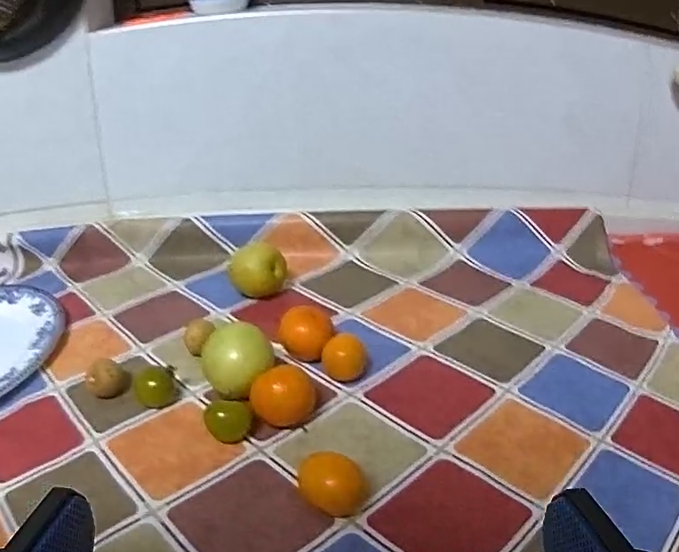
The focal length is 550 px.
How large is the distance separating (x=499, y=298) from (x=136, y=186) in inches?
14.99

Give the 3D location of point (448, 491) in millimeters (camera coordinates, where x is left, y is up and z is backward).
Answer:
(-62, -119, -285)

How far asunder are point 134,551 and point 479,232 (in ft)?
1.404

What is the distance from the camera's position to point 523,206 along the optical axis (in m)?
0.558

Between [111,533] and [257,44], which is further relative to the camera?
[257,44]

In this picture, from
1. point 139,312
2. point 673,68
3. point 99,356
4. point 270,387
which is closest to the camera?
point 270,387

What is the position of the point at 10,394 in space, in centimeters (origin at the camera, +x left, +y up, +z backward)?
(24.7, -8.4, -35.2)

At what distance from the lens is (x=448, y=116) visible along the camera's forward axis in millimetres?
529

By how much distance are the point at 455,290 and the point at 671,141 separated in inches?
13.06

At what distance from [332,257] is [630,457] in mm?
333

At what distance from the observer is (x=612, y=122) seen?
0.531 meters

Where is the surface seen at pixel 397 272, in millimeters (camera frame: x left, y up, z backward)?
(-55, 4, -520)

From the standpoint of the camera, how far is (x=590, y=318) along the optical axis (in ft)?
1.453

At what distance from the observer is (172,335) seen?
0.427 m

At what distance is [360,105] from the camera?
0.522 metres

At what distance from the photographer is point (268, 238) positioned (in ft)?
1.758

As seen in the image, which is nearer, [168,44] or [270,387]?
[270,387]

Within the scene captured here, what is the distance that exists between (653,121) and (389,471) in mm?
492

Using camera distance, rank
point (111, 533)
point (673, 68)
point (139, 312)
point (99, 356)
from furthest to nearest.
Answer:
point (673, 68) > point (139, 312) > point (99, 356) > point (111, 533)

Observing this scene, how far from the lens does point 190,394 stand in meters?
0.361

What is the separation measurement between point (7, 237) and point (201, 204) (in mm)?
227

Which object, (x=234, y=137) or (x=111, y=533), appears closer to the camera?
(x=111, y=533)

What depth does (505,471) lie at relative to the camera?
296mm
